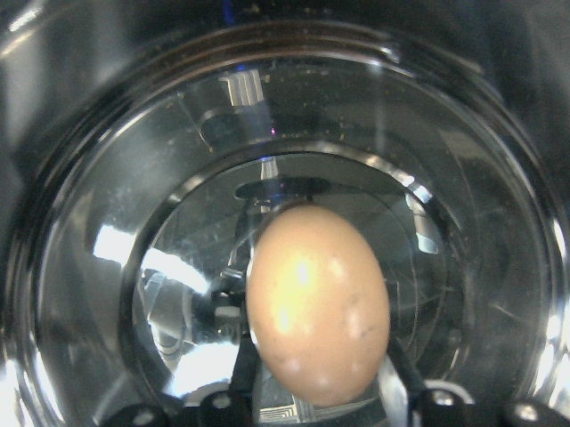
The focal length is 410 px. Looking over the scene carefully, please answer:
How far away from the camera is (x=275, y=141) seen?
17.3cm

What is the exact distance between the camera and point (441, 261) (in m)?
0.186

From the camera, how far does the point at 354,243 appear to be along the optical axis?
0.142 metres

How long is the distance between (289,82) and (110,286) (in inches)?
4.36

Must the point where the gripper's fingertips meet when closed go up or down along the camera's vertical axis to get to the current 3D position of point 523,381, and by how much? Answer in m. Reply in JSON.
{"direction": "down", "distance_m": 0.021}

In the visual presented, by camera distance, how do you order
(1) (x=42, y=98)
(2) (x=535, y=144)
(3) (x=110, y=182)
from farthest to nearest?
1. (2) (x=535, y=144)
2. (3) (x=110, y=182)
3. (1) (x=42, y=98)

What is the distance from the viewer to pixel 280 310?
127 millimetres

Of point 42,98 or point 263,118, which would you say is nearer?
point 42,98

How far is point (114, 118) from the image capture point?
155mm

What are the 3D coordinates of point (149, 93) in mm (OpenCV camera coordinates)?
(-53, -45, 157)

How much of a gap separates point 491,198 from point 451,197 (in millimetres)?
18

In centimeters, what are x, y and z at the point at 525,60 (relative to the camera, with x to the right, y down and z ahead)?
(10.1, -6.5, 17.5)

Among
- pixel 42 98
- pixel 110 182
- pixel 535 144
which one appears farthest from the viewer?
pixel 535 144

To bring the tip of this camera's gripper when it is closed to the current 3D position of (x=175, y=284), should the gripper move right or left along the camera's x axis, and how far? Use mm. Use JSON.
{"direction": "left", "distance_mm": 60}

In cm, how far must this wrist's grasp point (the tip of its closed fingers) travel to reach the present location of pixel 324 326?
4.5

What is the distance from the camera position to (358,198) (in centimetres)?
17.7

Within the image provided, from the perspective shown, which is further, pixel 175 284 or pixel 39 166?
pixel 175 284

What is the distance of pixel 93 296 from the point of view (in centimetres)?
16.6

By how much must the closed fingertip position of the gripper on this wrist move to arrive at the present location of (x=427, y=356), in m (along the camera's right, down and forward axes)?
(0.053, 0.008, 0.031)

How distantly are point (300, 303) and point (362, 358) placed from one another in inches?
0.99

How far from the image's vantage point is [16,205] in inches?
5.41

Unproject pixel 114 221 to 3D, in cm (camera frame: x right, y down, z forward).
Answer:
(-7.0, 0.3, 16.6)

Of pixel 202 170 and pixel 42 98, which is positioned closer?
pixel 42 98

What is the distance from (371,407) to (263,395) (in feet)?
0.153

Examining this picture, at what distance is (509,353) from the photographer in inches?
7.61

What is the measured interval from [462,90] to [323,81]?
0.060 m

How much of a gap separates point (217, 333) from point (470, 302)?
116mm
